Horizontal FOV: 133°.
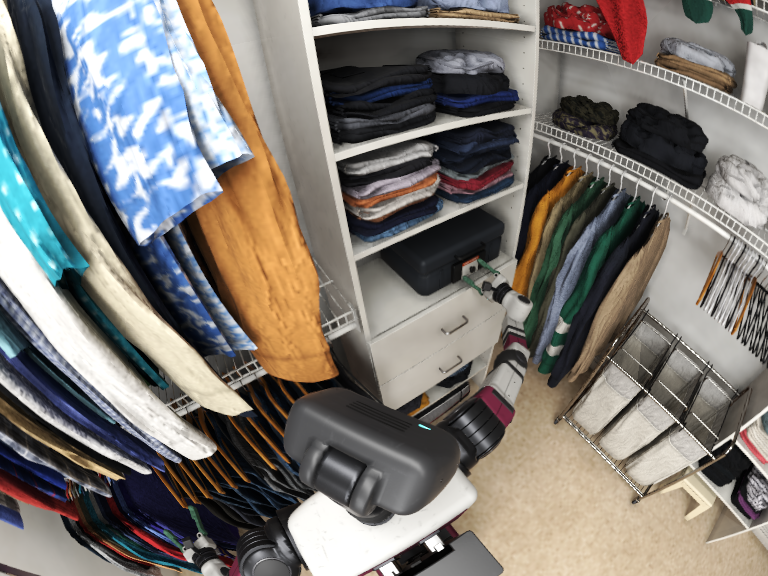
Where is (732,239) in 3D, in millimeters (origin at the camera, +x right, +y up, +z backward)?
(1141, 159, -637)

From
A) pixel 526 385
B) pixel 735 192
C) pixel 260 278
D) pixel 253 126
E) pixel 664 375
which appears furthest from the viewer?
pixel 526 385

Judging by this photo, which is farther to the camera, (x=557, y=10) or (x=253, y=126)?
(x=557, y=10)

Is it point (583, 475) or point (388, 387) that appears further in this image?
point (583, 475)

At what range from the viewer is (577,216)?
111.3 cm

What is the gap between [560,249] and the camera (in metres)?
1.145

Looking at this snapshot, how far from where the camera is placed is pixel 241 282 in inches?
17.29

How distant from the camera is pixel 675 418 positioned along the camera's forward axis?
34.19 inches

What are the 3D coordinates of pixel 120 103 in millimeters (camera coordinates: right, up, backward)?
(-212, 149, -176)

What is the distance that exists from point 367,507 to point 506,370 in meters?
0.523

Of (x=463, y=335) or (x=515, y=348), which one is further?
(x=463, y=335)

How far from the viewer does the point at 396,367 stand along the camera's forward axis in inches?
44.40

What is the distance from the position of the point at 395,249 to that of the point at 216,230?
2.491 ft

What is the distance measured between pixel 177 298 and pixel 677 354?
188.6 cm

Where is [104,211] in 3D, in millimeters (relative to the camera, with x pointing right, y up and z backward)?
(-301, 82, -259)

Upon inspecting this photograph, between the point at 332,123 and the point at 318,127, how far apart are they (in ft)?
0.210

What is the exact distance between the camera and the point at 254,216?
0.357m

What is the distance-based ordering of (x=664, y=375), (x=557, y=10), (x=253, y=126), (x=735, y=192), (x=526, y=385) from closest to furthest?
(x=253, y=126) → (x=735, y=192) → (x=557, y=10) → (x=664, y=375) → (x=526, y=385)

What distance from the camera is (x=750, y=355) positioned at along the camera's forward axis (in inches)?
31.58

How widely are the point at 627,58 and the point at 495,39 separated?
17.81 inches

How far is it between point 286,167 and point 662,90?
145.9 centimetres

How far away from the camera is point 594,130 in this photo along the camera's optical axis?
995 millimetres

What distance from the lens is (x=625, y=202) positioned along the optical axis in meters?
1.093
